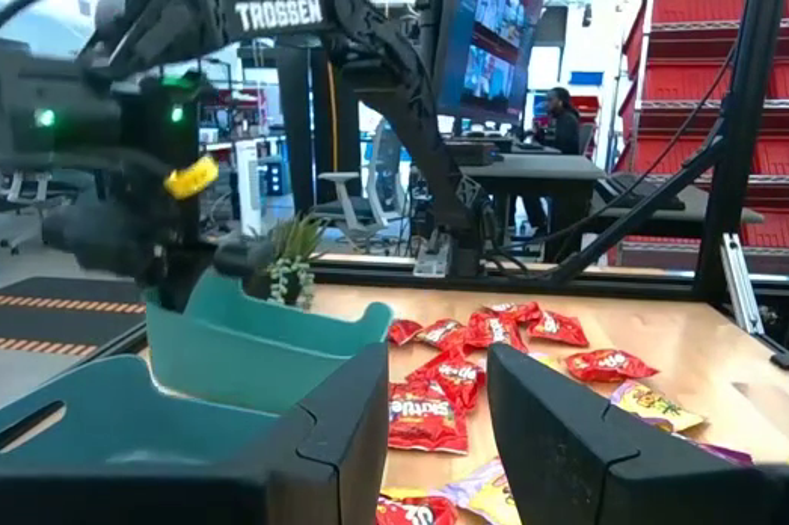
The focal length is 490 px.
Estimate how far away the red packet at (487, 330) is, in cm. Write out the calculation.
Real span ~ 5.9 cm
Opposite edges: (468, 328), (519, 334)
Span in the image = sqrt((519 - 468)**2 + (334 - 328)**2) = 51 px
Distance from the camera = focal length * real span / span in the image = 490 * 5.9 / 51 = 56.7 cm
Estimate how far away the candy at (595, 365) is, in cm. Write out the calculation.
Real span ~ 7.9 cm
Opposite edges: (567, 365), (646, 365)
Span in the image = 646 - 567 = 79 px
Distance from the camera = focal length * real span / span in the image = 490 * 7.9 / 79 = 49.0 cm
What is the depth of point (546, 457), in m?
0.076
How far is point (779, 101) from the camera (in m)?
2.612
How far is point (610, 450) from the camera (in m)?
0.060
